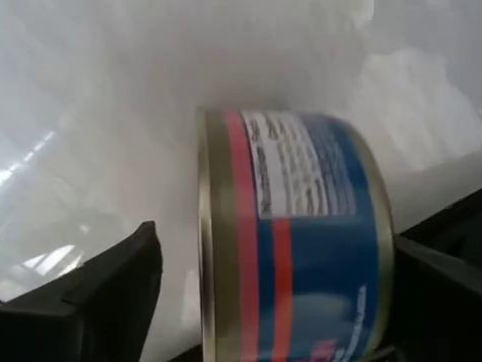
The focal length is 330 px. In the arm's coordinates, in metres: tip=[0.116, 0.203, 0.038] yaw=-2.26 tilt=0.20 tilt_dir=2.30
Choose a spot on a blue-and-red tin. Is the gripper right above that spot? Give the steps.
Blue-and-red tin: pixel (309, 231)
Spot straight below the gripper: (262, 237)
Gap right in the image ≈ 0.008 m
Gap up in the image ≈ 0.023 m
Image right, in the arm's axes = (cos(yaw), sin(yaw)) = (cos(-2.26), sin(-2.26)) = (-0.636, -0.772)
Image up, in the arm's axes = (-sin(yaw), cos(yaw)) = (0.772, -0.636)
Move = gap right × image right + gap up × image up = 0.008 × (-0.636, -0.772) + 0.023 × (0.772, -0.636) = (0.013, -0.021) m
Target = tip + move = (0.116, 0.203) + (0.013, -0.021) = (0.129, 0.182) m
Distance to move = √(0.013² + (-0.021)²) = 0.025 m
Lined up (within 0.02 m)? 0.025 ≥ 0.02, so no
